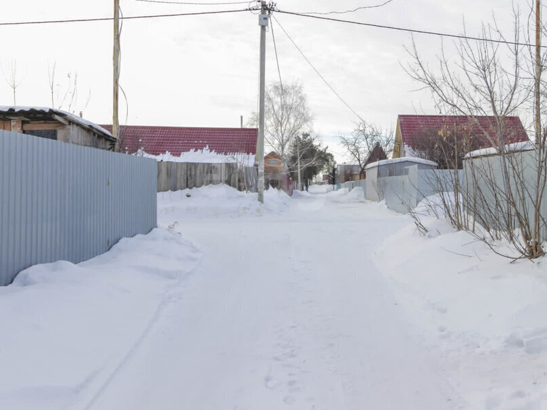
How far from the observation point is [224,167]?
19.9 metres

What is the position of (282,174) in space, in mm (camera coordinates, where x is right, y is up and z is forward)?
(756, 2517, 37722)

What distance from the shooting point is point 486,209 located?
7.26 metres

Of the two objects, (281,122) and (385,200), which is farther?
(281,122)

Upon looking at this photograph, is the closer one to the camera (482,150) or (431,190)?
(482,150)

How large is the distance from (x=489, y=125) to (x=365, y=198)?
26868 mm

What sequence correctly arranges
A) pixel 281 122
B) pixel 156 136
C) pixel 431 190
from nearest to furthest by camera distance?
pixel 431 190
pixel 156 136
pixel 281 122

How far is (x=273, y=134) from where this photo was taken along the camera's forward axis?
3881 cm

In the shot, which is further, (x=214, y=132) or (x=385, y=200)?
(x=214, y=132)

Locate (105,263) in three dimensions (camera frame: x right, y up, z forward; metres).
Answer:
(-2.47, -0.86, 6.74)

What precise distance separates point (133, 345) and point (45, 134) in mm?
8091

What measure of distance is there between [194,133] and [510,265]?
27251 mm

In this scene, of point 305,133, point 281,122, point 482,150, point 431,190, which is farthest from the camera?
point 305,133

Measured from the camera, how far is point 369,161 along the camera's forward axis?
1824 inches

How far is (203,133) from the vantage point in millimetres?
30761

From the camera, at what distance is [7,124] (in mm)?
10169

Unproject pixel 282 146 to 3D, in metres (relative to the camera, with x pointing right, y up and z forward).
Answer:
(0.78, 4.94, 38.72)

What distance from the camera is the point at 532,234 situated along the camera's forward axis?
5788 mm

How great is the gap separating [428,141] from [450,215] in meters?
21.2

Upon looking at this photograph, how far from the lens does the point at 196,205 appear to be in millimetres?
17362

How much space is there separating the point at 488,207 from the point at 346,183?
171 ft

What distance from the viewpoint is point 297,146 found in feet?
146

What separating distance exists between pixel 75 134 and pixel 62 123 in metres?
0.52
